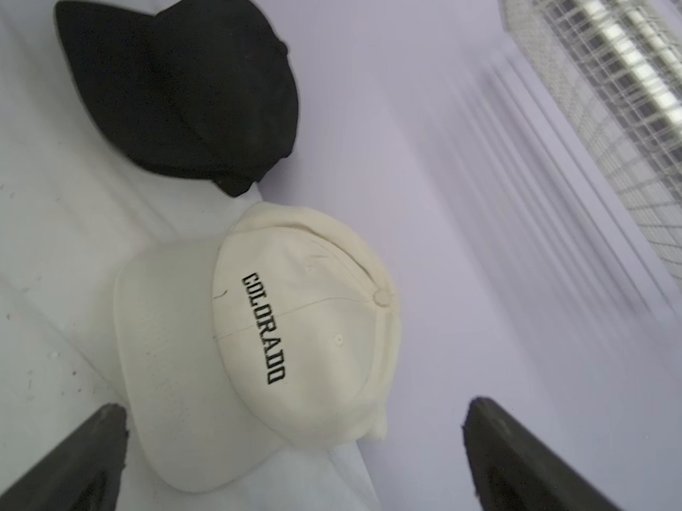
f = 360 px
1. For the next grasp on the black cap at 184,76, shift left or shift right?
left
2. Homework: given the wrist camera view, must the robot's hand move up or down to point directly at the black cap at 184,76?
up
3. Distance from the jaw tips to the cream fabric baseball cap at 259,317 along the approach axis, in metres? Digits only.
0.157
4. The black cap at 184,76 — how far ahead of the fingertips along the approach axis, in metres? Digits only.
0.293
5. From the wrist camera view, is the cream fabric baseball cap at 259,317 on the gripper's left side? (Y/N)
Y
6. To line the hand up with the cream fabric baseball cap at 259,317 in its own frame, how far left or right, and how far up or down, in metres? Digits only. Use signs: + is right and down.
(-0.029, 0.105)
